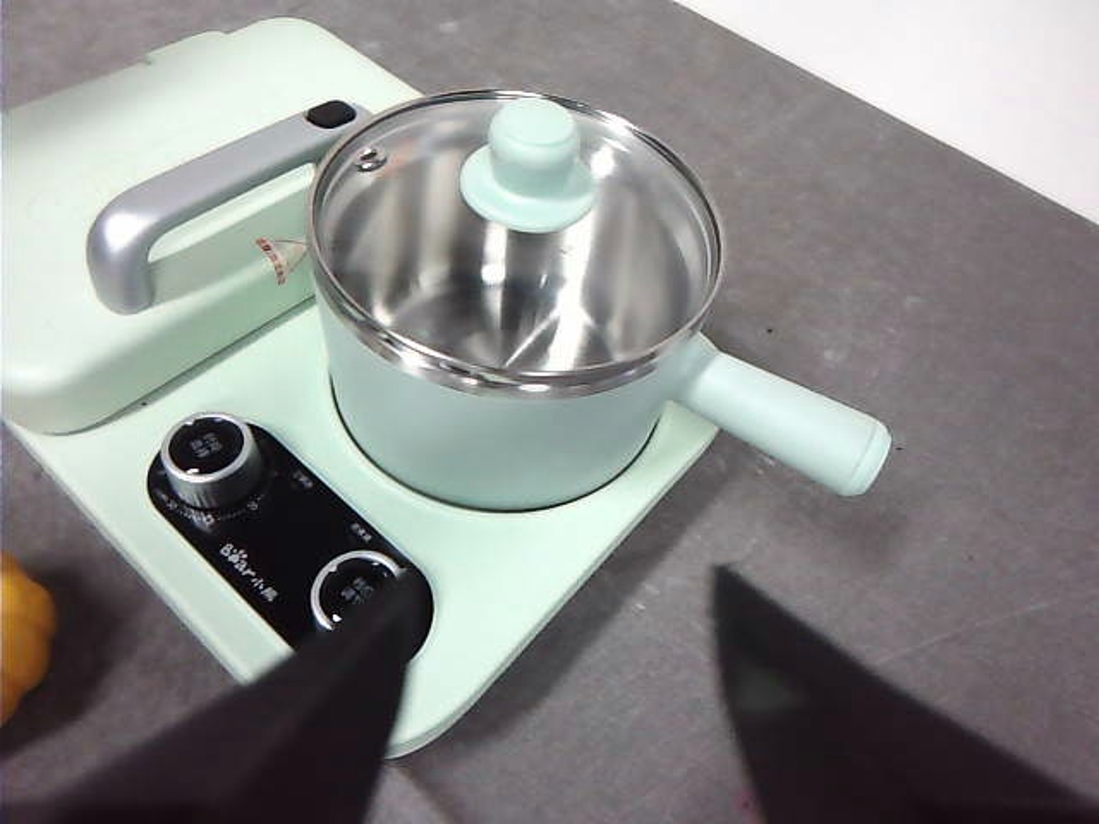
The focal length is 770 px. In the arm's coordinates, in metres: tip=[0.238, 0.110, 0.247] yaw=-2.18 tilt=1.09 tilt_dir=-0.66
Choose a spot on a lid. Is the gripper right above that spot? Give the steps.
Lid: pixel (512, 241)
Spot straight below the gripper: below the picture
Gap right in the picture ≈ -0.014 m
Gap up in the picture ≈ 0.170 m
Picture right, in the arm's axes = (cos(yaw), sin(yaw)) = (cos(-2.18), sin(-2.18)) = (-0.572, -0.820)
Picture up, in the arm's axes = (-sin(yaw), cos(yaw)) = (0.820, -0.572)
Move = gap right × picture right + gap up × picture up = -0.014 × (-0.572, -0.820) + 0.170 × (0.820, -0.572) = (0.147, -0.086) m
Goal = tip + move = (0.238, 0.110) + (0.147, -0.086) = (0.385, 0.024) m
Length of the move = √(0.147² + (-0.086)²) = 0.170 m
Lined up (within 0.02 m)? 0.170 ≥ 0.02, so no
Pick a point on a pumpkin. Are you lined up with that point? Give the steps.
Pumpkin: pixel (28, 618)
Spot straight below the gripper: below the picture
Gap right in the picture ≈ -0.182 m
Gap up in the picture ≈ 0.072 m
Picture right, in the arm's axes = (cos(yaw), sin(yaw)) = (cos(-2.18), sin(-2.18)) = (-0.572, -0.820)
Picture up, in the arm's axes = (-sin(yaw), cos(yaw)) = (0.820, -0.572)
Move = gap right × picture right + gap up × picture up = -0.182 × (-0.572, -0.820) + 0.072 × (0.820, -0.572) = (0.163, 0.108) m
Goal = tip + move = (0.238, 0.110) + (0.163, 0.108) = (0.401, 0.218) m
Length of the move = √(0.163² + 0.108²) = 0.196 m
Lined up (within 0.02 m)? 0.196 ≥ 0.02, so no
